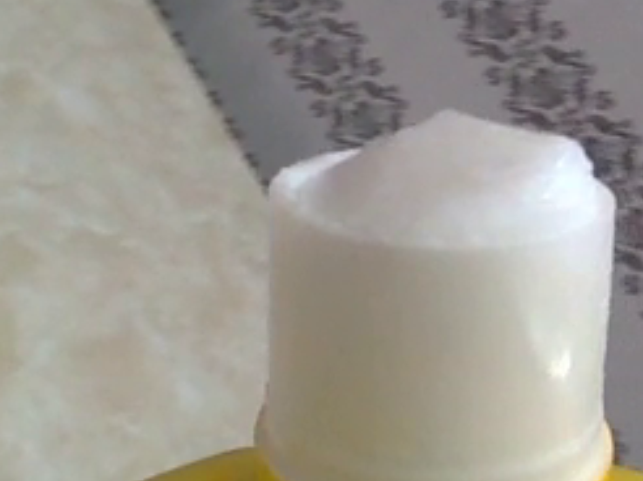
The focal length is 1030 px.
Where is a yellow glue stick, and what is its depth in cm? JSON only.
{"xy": [432, 437], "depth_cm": 6.2}
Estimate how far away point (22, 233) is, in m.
0.54
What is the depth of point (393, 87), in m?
0.78
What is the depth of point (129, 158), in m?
0.65
